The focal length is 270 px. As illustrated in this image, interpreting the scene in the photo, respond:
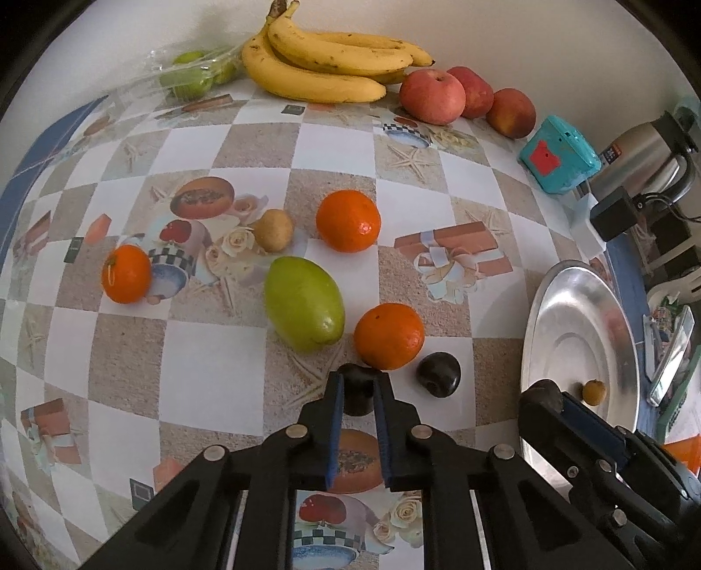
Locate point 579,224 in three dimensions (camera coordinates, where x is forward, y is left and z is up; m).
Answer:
(0.235, -0.279, 0.104)

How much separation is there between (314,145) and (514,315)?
0.21m

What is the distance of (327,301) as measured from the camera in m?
0.13

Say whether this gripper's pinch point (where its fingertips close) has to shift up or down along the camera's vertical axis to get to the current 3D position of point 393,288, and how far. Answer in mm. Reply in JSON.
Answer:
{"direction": "up", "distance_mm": 47}

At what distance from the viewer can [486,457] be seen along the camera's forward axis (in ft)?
0.22

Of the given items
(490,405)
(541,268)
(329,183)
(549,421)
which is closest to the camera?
(549,421)

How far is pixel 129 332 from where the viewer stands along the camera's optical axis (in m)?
0.13

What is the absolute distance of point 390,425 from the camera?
8.4cm

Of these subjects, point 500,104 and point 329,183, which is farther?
point 500,104

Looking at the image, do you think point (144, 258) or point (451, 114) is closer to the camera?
point (144, 258)

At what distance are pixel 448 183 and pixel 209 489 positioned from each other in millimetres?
257

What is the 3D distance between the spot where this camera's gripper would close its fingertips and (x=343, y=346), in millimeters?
28

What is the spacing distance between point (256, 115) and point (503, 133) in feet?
1.05

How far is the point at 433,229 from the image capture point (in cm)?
19.2

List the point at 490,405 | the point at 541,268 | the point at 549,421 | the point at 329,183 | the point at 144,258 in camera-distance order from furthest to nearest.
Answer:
the point at 541,268
the point at 329,183
the point at 490,405
the point at 144,258
the point at 549,421

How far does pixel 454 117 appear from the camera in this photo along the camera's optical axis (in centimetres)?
22.4

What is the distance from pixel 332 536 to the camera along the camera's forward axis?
0.12 m

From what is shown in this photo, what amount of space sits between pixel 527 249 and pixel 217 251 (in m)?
0.26

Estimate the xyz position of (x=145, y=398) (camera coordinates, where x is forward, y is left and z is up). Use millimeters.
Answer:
(119, 126, -54)

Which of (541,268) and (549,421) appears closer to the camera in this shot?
(549,421)

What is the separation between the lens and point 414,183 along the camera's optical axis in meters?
0.20

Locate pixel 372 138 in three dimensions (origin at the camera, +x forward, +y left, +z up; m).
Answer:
(0.209, -0.016, 0.154)

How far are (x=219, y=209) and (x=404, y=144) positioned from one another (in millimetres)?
172

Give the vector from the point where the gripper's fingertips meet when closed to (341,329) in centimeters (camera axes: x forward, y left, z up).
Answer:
(0.1, 0.6, 2.5)

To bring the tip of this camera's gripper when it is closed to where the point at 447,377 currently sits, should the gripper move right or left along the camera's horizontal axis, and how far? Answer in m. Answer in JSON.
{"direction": "right", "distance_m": 0.052}

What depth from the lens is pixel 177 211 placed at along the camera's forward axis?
15.7 cm

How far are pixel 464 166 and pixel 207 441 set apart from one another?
12.11 inches
